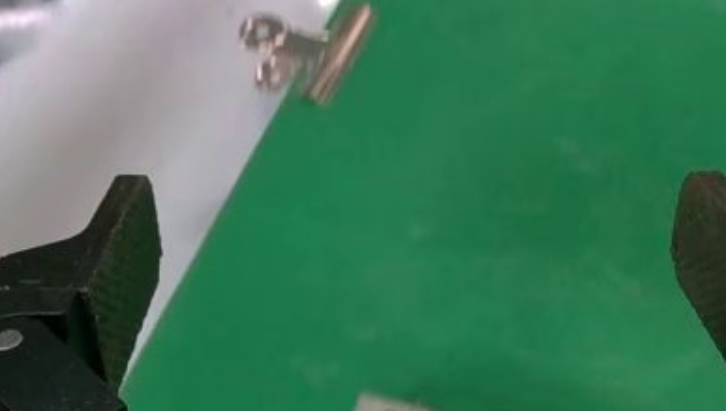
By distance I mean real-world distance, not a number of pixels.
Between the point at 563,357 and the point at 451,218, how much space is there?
7.6 centimetres

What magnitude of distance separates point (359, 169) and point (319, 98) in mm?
49

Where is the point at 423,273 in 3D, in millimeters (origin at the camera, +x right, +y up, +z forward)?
(24, -27, 330)

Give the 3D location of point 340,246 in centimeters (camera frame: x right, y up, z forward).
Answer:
(-0.9, -1.7, 34.2)

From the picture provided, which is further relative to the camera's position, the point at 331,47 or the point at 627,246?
the point at 331,47

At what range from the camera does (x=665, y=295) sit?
313 mm

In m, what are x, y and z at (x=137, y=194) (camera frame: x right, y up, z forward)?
(-0.040, 0.002, 0.143)

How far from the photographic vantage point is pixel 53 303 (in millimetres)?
116

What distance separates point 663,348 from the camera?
0.985 feet

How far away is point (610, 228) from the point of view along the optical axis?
335mm

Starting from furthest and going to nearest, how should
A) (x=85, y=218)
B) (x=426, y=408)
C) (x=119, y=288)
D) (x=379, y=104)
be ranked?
(x=85, y=218) > (x=379, y=104) > (x=426, y=408) > (x=119, y=288)

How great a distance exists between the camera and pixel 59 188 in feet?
1.739

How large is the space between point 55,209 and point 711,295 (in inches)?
17.95

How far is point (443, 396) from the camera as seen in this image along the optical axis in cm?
29.7

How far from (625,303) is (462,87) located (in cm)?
13.4

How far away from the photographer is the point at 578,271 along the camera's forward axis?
324 millimetres

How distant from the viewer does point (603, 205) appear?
0.343m

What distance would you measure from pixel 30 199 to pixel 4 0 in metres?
0.231

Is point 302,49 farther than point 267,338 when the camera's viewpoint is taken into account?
Yes

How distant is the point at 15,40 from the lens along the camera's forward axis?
637mm

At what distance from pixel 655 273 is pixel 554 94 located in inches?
4.11

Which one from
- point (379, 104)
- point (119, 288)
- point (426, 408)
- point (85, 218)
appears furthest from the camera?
point (85, 218)

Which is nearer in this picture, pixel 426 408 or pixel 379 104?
pixel 426 408
